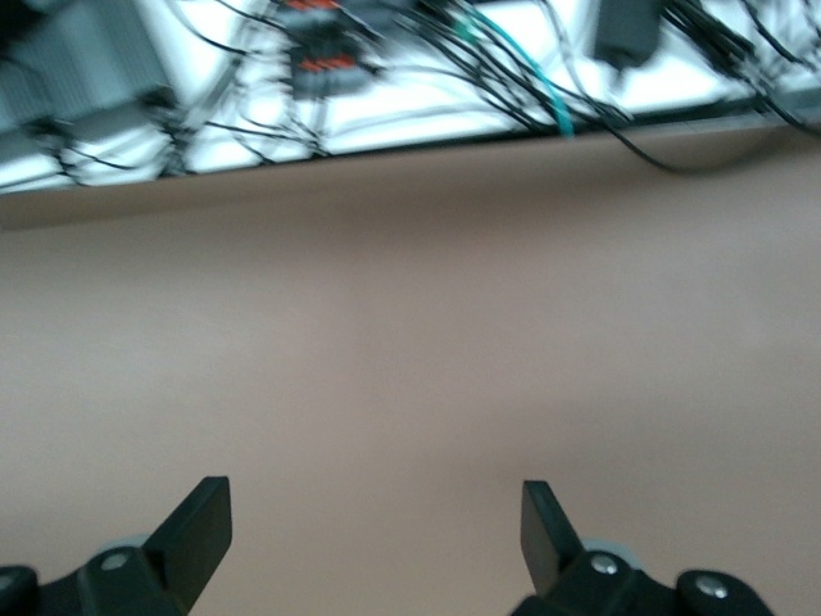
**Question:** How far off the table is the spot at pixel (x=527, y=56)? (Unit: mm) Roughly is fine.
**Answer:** 90 millimetres

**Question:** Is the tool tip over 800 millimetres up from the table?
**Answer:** no

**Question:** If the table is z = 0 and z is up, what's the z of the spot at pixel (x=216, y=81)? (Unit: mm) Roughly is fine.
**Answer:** 79 millimetres

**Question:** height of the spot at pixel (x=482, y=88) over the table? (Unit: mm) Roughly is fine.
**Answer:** 78 millimetres

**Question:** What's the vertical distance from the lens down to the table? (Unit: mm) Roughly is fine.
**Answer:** 571 millimetres

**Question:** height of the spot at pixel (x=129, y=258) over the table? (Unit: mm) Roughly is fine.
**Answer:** 0 millimetres

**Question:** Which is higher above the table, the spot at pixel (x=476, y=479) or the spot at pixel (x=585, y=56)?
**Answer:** the spot at pixel (x=585, y=56)

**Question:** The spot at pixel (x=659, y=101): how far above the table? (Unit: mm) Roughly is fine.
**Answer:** 79 millimetres

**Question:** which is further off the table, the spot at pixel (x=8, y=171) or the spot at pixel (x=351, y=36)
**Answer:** the spot at pixel (x=351, y=36)

